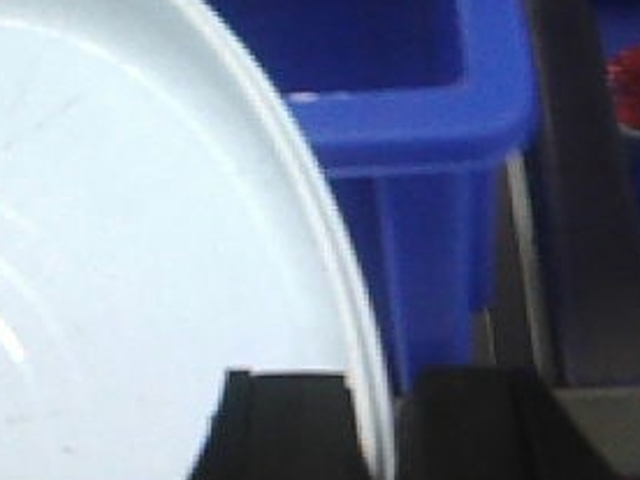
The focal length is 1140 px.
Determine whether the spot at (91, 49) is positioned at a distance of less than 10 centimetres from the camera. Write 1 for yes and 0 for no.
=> 0
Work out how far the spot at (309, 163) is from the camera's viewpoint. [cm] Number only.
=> 11.5
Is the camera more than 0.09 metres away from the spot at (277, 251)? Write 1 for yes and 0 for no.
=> 1
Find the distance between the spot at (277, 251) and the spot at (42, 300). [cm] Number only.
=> 3.3
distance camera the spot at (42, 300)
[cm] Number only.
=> 15.0
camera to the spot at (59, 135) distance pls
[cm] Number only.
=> 15.2
